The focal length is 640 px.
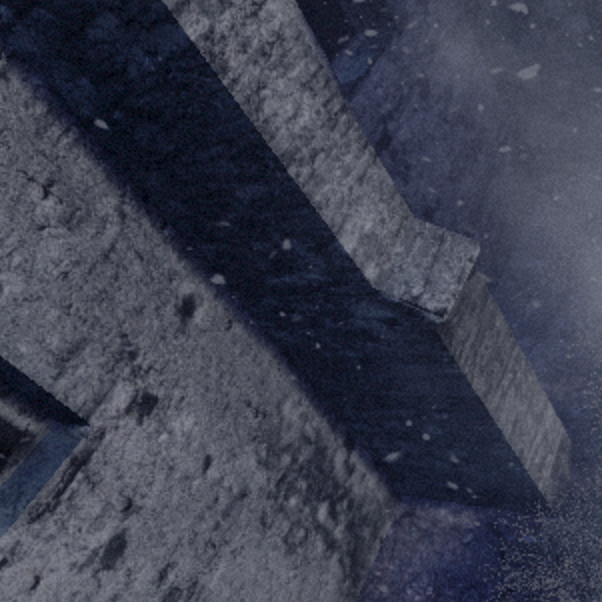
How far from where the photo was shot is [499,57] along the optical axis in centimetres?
679

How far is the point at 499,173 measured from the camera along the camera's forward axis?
23.0ft

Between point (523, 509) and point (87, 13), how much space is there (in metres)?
4.07

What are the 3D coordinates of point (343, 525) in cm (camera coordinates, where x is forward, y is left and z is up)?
(485, -34, -176)

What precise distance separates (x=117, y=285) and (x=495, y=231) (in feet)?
14.6

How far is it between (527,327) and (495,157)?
6.61 feet

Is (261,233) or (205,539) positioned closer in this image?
(261,233)

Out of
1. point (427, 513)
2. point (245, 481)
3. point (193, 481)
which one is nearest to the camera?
point (193, 481)

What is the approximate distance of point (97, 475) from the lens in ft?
11.7

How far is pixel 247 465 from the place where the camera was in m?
4.27

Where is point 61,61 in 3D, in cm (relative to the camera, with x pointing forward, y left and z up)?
(341, 108, 110)

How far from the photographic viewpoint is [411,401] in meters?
4.19

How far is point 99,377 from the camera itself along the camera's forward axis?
143 inches

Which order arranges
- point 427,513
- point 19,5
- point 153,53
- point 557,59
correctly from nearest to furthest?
1. point 153,53
2. point 19,5
3. point 427,513
4. point 557,59

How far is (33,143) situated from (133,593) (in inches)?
95.6

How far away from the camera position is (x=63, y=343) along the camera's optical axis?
353cm

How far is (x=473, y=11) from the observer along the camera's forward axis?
662cm

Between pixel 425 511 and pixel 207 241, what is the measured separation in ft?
9.48

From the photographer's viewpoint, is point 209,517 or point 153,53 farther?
point 209,517

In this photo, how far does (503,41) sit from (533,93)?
0.62m

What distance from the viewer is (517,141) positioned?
7.35 meters

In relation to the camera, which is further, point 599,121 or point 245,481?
point 599,121

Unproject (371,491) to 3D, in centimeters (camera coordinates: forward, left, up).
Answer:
(512, -59, -158)
